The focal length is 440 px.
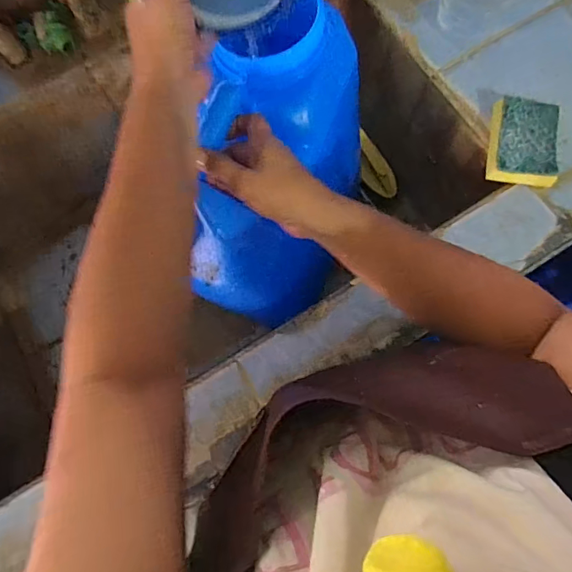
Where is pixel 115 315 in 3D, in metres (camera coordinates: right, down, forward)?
(-0.107, 0.016, 0.284)

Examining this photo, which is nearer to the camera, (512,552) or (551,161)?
(512,552)

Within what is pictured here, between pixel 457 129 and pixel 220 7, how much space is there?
0.360 m

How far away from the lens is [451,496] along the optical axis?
0.659ft

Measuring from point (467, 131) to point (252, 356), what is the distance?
15.10 inches

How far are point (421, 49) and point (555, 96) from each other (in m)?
0.176

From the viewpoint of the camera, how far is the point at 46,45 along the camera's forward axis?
21.61 inches

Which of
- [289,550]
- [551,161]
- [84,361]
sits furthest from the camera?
[551,161]

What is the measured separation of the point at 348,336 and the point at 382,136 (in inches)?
16.61

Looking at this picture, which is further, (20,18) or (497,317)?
(20,18)

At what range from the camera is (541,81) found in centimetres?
53.0

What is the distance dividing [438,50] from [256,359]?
0.459 m

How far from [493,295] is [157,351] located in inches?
9.62

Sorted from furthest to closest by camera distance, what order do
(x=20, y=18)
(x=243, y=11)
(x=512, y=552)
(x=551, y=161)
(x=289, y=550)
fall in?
(x=20, y=18) → (x=551, y=161) → (x=243, y=11) → (x=289, y=550) → (x=512, y=552)

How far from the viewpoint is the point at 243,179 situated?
13.62 inches

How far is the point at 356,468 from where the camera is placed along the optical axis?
0.237 metres

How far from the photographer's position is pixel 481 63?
0.545 meters

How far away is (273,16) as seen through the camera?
333 millimetres

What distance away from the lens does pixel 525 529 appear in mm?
185

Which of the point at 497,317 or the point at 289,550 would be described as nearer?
the point at 289,550

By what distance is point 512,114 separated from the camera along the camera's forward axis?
49.9 cm

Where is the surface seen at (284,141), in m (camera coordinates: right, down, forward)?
(0.000, -0.154, 0.446)

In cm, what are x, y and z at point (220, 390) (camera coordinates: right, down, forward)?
(-6.8, 10.4, 48.3)
